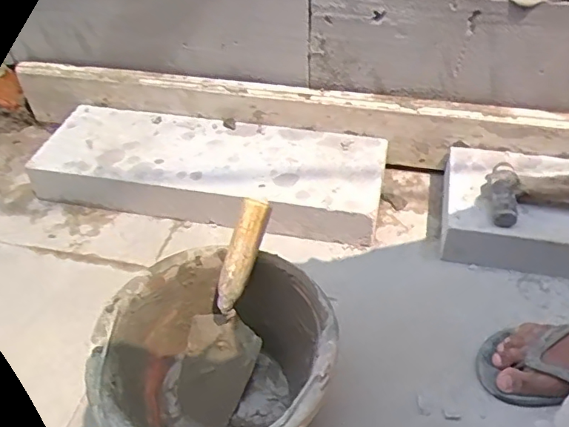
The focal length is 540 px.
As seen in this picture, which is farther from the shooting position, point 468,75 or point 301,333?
point 468,75

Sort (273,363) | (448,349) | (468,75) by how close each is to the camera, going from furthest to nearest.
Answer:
(468,75), (448,349), (273,363)

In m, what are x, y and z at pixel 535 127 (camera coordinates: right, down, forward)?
(0.400, -0.136, 0.863)

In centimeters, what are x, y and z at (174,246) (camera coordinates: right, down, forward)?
(-17.9, 5.4, 88.2)

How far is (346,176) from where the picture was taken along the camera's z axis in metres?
0.877

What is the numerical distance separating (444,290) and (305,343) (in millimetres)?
264

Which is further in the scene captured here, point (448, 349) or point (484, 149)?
point (484, 149)

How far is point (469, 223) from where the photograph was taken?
2.605 ft

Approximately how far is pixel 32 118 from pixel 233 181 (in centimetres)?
51.4

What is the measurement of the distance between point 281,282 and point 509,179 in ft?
1.301

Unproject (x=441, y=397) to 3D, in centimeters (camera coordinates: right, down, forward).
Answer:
(20.2, 23.6, 69.5)

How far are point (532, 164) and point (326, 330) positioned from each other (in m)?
0.520

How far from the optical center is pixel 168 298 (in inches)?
25.42

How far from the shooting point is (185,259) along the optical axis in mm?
645

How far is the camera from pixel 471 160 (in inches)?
35.36

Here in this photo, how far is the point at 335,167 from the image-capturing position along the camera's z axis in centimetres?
89.3

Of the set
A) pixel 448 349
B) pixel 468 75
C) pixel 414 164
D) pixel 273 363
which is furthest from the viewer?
pixel 414 164

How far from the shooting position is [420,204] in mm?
918

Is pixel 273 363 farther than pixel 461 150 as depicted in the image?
No

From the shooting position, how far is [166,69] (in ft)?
3.179

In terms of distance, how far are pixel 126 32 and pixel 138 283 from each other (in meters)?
0.478

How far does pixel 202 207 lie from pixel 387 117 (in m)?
0.342

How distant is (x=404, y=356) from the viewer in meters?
0.755
